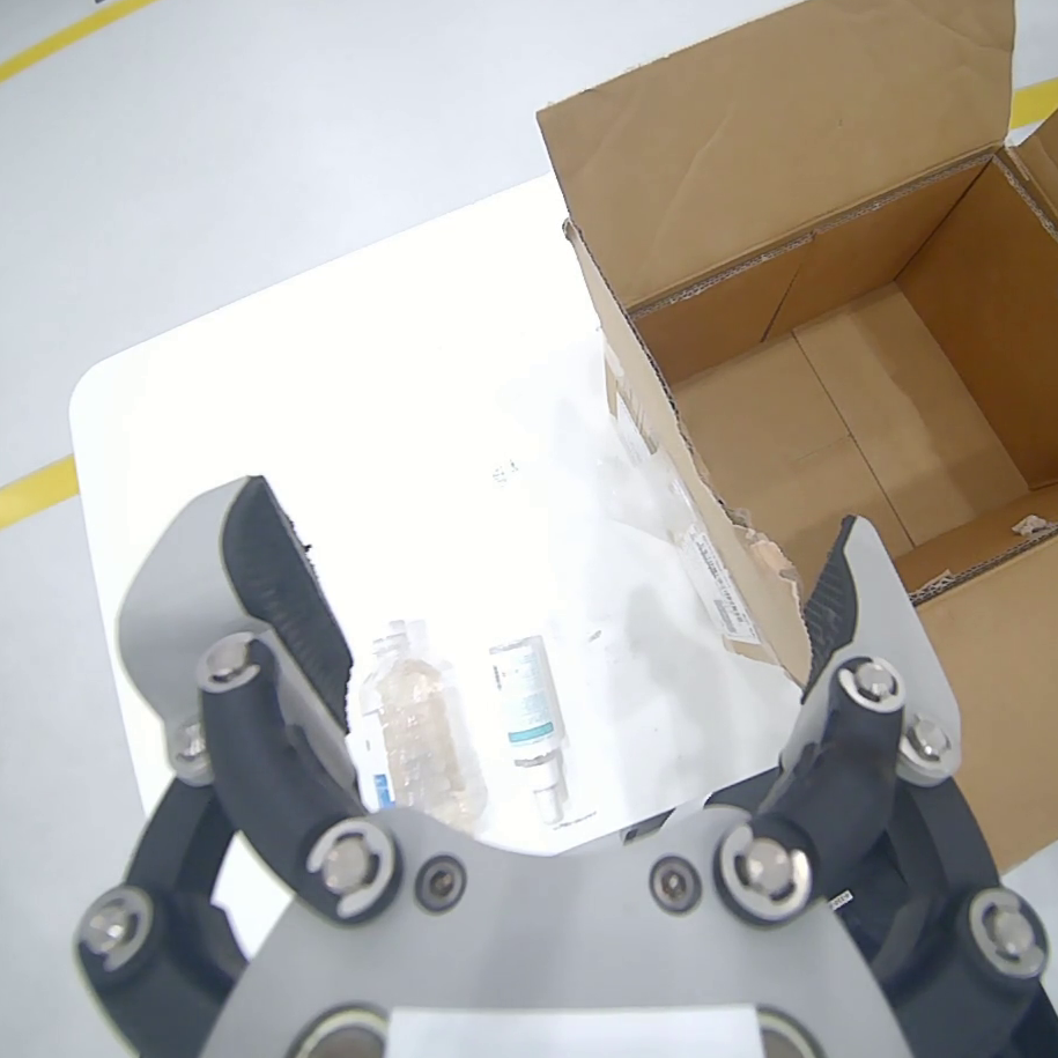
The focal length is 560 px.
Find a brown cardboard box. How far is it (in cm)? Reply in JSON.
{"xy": [849, 304], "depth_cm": 50.2}
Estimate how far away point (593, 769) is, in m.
0.452
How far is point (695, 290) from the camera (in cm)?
35.9
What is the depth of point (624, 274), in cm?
34.2
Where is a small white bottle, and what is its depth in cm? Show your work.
Pixel: (520, 665)
Edges: (514, 641), (556, 824)
Apparent span = sqrt((556 - 514)^2 + (824 - 641)^2) = 188 px
True span: about 14.6 cm
Distance from the camera = focal length * true span / apparent span = 560 * 14.6 / 188 = 43.5 cm
